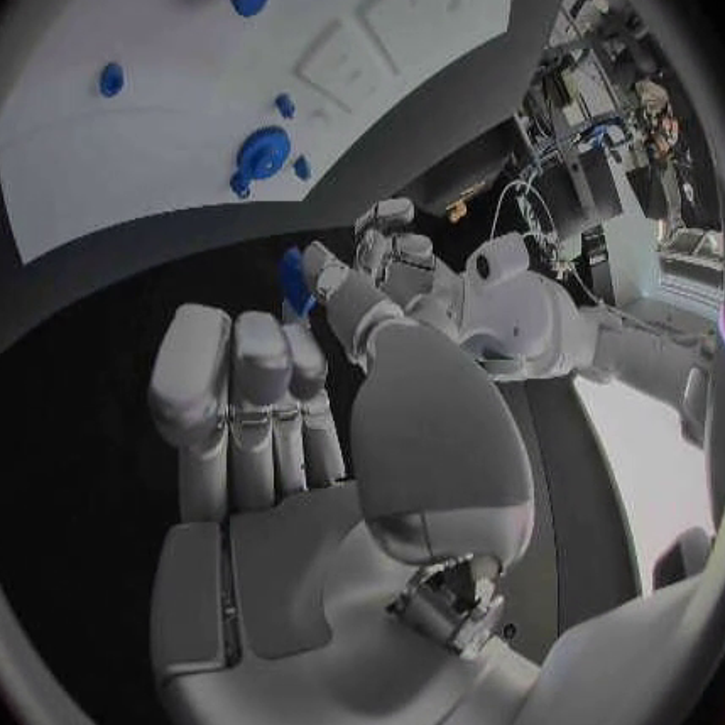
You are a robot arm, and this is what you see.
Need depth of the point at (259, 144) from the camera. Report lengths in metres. 0.163 m
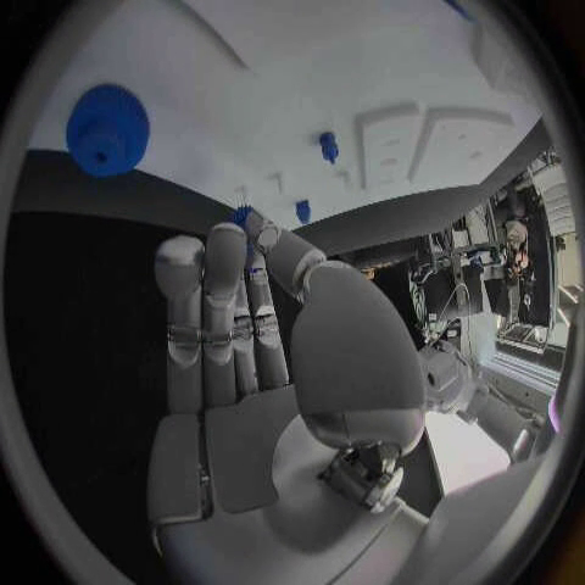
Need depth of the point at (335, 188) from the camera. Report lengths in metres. 0.188 m
